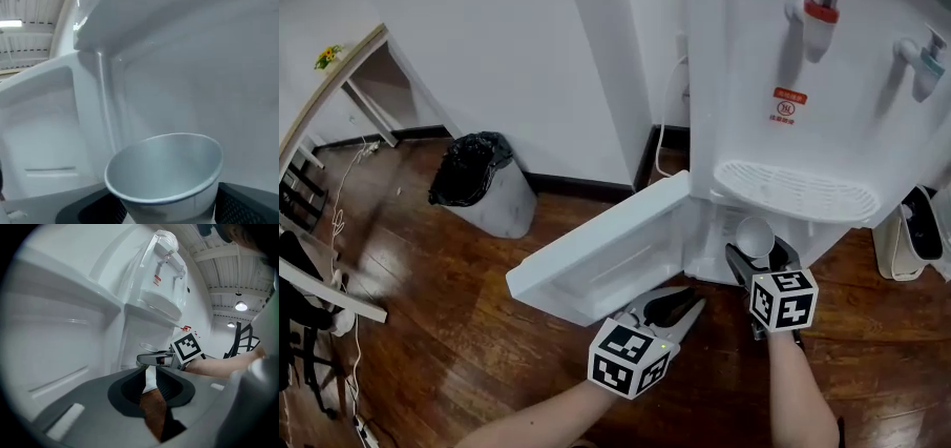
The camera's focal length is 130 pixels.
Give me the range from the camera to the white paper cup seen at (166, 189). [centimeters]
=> Estimated at 9.2cm.
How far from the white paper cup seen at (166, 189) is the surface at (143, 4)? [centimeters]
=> approx 15.6cm
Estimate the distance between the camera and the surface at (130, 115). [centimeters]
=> The depth is 18.3cm.
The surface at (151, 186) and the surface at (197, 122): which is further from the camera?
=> The surface at (197, 122) is further.
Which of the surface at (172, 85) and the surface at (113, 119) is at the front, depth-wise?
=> The surface at (113, 119) is closest.
